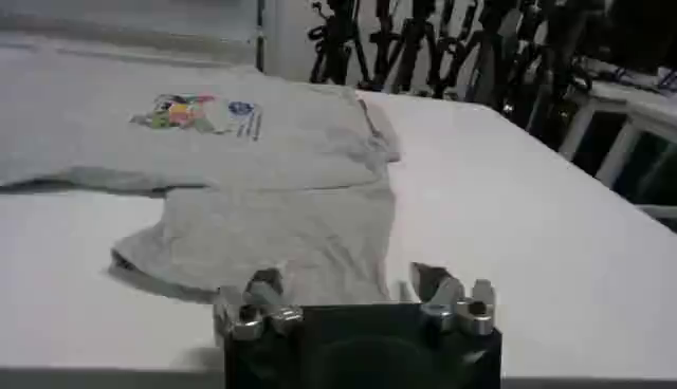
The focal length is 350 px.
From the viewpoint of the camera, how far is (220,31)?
1.184 meters

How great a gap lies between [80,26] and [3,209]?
2.851ft

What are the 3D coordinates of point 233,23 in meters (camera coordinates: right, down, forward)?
(-0.380, -0.616, 1.208)

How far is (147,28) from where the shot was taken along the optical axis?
1.120 metres

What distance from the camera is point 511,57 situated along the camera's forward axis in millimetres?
1195

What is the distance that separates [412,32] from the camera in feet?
3.684

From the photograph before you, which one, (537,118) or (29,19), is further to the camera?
(537,118)

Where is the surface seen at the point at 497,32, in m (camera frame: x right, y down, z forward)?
(0.522, -0.569, 1.169)

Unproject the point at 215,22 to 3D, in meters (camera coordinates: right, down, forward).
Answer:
(-0.442, -0.619, 1.205)

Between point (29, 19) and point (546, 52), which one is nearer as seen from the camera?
point (29, 19)

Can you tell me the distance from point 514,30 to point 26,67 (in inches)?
50.93

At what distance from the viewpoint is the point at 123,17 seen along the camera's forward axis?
1111 mm

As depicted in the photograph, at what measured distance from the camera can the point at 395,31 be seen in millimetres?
1135

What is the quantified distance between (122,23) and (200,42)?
1.309 ft

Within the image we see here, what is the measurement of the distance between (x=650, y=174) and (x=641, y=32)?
27.63 inches

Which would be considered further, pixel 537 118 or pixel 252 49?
pixel 537 118

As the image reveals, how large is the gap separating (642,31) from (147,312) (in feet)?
5.621

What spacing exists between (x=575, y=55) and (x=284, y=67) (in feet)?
3.656

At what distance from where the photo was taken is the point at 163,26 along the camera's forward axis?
1.155 meters

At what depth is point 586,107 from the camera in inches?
49.16

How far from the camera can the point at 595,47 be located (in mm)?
1101
